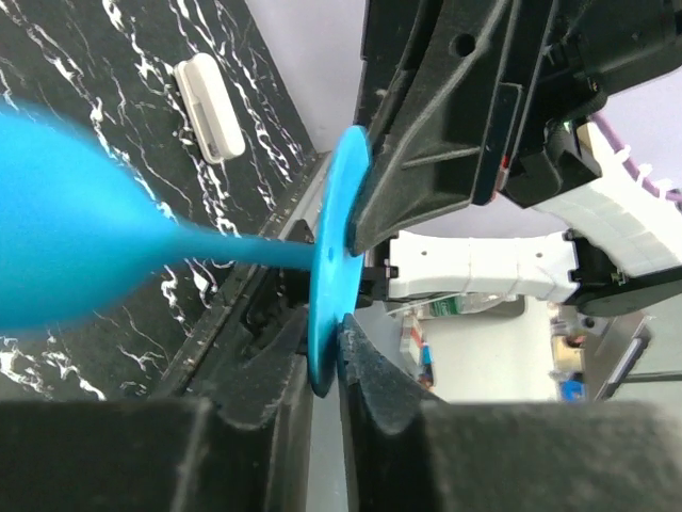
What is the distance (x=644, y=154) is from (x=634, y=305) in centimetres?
28.9

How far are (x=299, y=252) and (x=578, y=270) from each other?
0.436 metres

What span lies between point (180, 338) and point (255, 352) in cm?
11.0

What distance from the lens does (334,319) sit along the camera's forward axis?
4.94 inches

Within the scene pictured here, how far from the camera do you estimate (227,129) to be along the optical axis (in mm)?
471

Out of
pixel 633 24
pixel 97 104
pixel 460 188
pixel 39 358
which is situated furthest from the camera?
pixel 97 104

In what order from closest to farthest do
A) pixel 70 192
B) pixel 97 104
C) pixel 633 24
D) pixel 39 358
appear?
pixel 70 192, pixel 633 24, pixel 39 358, pixel 97 104

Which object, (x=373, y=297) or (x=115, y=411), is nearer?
(x=115, y=411)

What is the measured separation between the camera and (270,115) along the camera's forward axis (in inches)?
24.66

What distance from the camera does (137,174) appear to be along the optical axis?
40.6 centimetres

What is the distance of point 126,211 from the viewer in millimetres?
121

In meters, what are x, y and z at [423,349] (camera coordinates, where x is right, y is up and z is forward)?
(0.182, -0.206, 1.021)

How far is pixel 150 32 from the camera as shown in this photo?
447 millimetres

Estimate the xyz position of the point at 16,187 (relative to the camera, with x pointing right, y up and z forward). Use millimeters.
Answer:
(-77, 16, 107)

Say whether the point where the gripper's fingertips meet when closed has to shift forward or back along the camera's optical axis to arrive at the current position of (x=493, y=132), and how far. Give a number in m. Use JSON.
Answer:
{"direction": "forward", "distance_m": 0.039}

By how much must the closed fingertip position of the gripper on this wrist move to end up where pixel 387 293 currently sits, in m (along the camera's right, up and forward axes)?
(0.057, -0.023, 0.363)

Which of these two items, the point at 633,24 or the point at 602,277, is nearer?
the point at 633,24

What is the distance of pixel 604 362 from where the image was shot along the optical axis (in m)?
0.796

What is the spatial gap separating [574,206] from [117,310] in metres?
0.372

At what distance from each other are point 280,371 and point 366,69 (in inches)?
4.75

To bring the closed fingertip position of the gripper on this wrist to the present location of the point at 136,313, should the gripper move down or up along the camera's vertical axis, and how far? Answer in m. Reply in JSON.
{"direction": "down", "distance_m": 0.029}

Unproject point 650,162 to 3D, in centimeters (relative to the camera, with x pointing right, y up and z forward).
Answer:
(44.0, 13.2, 65.9)

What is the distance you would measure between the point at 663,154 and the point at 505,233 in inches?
9.60

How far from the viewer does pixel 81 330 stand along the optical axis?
0.334 m

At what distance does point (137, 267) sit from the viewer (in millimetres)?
128

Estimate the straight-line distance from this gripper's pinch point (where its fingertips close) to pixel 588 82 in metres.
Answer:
0.210

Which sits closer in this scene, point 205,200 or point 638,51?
point 638,51
